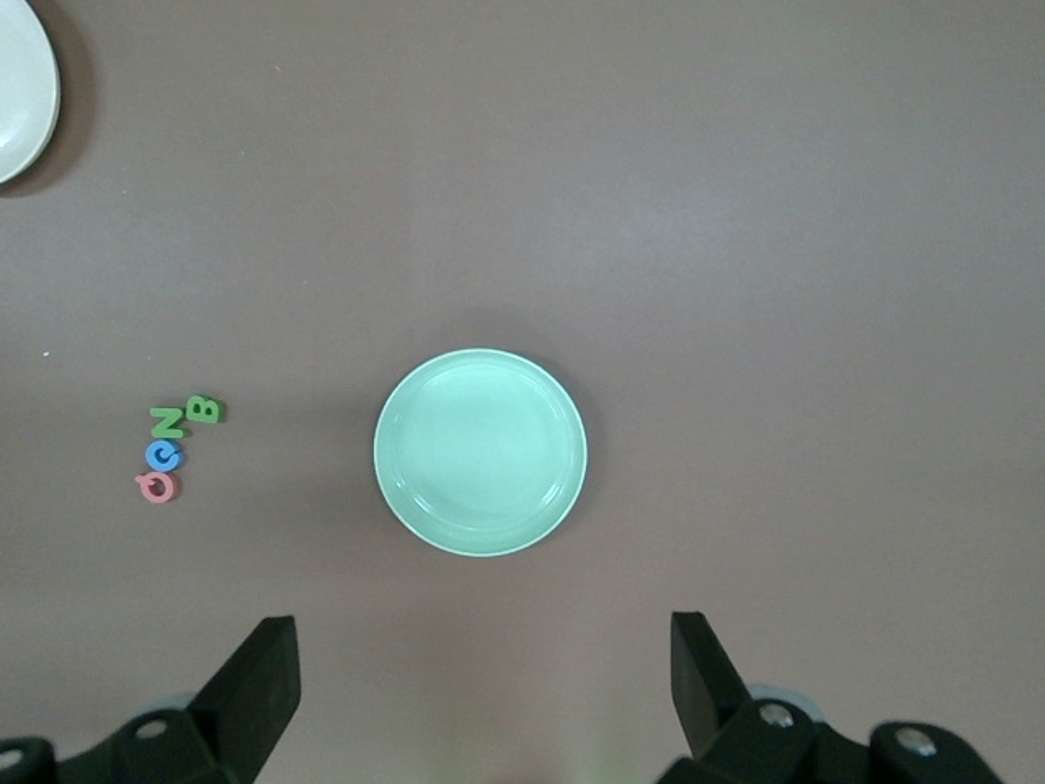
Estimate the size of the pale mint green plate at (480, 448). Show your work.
True size: about 19.7 cm
Edges: (374, 452), (585, 452)
Size in pixels = 585 - 374 = 211 px
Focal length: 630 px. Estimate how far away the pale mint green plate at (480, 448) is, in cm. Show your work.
Distance = focal length * true size / size in pixels = 630 * 19.7 / 211 = 58.8 cm
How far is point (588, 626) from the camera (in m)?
0.635
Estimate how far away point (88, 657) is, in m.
0.653
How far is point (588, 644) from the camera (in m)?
0.638
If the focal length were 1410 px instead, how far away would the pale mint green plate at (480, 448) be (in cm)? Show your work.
Distance = focal length * true size / size in pixels = 1410 * 19.7 / 211 = 131.6 cm
